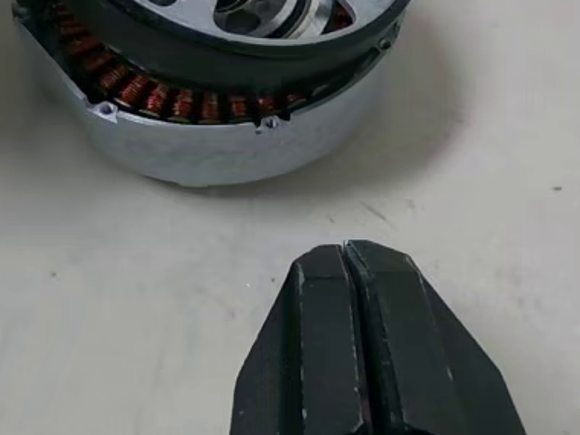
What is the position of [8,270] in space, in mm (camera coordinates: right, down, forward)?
(-64, 12, 135)

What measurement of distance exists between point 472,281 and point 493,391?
85mm

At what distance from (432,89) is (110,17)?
94 millimetres

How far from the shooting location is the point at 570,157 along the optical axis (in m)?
0.17

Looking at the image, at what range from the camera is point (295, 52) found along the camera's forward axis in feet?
0.40

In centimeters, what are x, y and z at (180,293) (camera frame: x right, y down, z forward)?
(-2.5, 1.7, 13.8)

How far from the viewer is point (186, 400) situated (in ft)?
0.42

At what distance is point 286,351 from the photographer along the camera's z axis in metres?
0.07

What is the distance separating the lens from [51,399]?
4.87 inches

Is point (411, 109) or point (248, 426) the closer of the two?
point (248, 426)

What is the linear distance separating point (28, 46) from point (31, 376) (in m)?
0.08

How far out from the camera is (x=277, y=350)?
7.2cm

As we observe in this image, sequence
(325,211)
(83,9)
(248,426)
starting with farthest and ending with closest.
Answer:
1. (325,211)
2. (83,9)
3. (248,426)

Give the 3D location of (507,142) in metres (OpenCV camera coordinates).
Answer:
(0.060, -0.021, 0.168)

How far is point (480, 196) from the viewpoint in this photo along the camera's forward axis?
6.29 inches

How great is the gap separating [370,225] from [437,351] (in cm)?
8.4

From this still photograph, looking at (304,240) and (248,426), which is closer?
(248,426)

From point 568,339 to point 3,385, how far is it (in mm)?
127

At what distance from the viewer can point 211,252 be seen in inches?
5.64

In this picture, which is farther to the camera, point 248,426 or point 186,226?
point 186,226

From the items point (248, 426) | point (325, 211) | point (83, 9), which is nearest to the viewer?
point (248, 426)

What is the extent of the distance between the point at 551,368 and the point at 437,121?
70 mm

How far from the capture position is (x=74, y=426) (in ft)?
0.40
